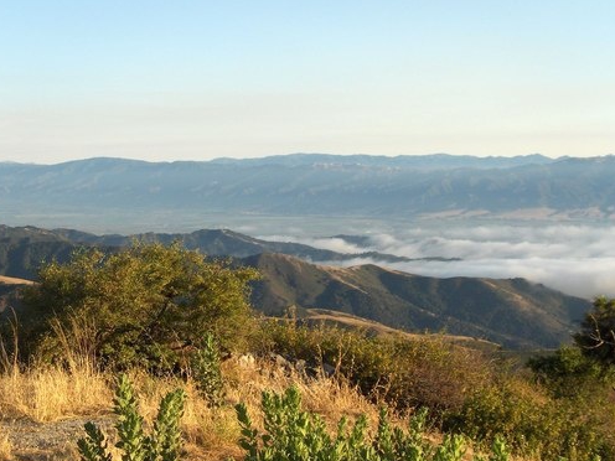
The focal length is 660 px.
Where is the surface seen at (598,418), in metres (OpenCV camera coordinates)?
(6.66, 4.32, 16.03)

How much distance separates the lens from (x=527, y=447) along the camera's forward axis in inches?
413

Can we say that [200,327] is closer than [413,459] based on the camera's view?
No

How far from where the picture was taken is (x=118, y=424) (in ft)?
16.3

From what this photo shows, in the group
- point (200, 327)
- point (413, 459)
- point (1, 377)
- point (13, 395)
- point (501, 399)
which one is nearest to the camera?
point (413, 459)

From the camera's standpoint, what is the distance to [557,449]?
1123 cm

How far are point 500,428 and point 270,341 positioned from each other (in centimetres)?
563

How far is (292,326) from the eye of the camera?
1598 centimetres

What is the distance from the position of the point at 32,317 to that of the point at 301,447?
1199 cm

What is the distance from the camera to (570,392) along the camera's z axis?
27603mm

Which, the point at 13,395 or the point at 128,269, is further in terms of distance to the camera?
the point at 128,269

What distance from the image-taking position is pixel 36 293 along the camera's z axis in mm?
15012

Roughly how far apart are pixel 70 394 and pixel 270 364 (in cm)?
523

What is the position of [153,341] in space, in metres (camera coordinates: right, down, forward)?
(-3.29, 2.36, 13.99)

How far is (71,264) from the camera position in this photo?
50.9 feet

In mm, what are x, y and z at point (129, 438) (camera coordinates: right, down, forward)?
(-1296, 1507, 4813)

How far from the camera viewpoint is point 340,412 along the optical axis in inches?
349

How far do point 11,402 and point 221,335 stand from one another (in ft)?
21.9

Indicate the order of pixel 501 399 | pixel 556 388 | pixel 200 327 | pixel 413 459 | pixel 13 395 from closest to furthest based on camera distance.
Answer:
pixel 413 459, pixel 13 395, pixel 501 399, pixel 200 327, pixel 556 388

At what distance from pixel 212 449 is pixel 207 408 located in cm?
108

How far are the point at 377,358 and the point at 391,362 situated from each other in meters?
0.30

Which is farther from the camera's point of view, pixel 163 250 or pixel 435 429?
pixel 163 250

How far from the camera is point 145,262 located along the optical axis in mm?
15606
